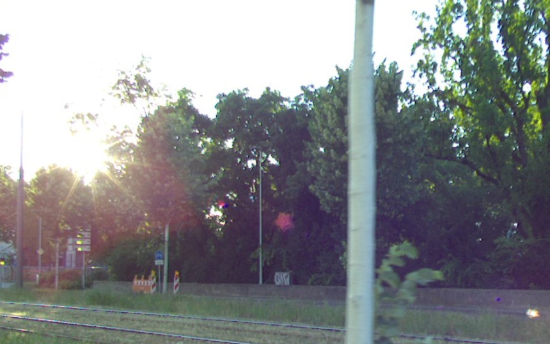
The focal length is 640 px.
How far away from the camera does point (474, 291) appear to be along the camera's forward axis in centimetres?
2650

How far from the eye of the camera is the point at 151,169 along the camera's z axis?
25.2m

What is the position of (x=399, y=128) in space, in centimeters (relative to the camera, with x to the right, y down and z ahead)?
(332, -113, 1697)

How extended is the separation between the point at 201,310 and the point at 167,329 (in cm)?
551

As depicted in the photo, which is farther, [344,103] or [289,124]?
[289,124]

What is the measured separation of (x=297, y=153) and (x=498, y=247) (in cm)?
1291

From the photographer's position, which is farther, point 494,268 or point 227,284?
point 227,284

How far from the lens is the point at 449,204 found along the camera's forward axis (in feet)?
99.9

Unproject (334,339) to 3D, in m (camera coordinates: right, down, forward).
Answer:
(1.11, 3.03, 11.67)

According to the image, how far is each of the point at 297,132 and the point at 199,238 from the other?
47.5 ft

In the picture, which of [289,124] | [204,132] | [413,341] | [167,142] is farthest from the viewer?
[204,132]

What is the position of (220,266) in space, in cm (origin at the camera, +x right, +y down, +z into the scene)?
(-368, 630, 4390)

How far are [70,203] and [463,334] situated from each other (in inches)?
961

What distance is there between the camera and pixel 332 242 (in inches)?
1367

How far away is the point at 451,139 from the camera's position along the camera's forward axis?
92.6 ft

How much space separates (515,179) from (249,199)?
18751mm

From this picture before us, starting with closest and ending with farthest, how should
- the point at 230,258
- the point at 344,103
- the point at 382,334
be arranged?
the point at 344,103 < the point at 382,334 < the point at 230,258

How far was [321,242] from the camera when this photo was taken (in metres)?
34.8

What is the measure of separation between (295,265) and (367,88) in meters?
33.6

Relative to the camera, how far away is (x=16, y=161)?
37324 millimetres

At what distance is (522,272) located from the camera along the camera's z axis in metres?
25.8

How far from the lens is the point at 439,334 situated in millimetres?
12454

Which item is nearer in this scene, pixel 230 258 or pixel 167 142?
pixel 167 142
